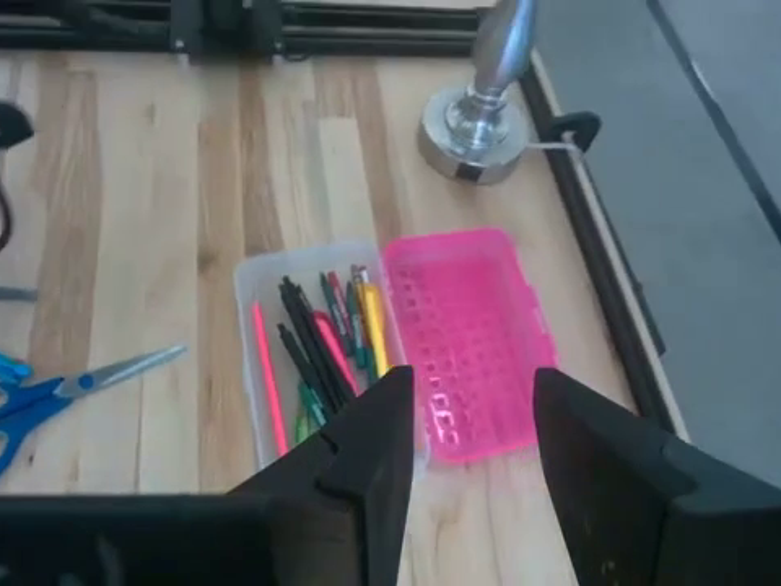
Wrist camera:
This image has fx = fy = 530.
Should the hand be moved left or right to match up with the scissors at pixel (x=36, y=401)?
left
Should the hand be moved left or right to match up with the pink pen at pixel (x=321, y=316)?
left
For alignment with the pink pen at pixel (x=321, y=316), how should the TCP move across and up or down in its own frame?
left by 10.8 cm; down by 13.0 cm
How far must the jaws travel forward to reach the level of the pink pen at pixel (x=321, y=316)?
35.0 cm
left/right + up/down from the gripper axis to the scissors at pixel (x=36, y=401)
left by 32.0 cm; down by 16.7 cm
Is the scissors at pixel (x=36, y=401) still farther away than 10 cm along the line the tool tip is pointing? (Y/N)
Y
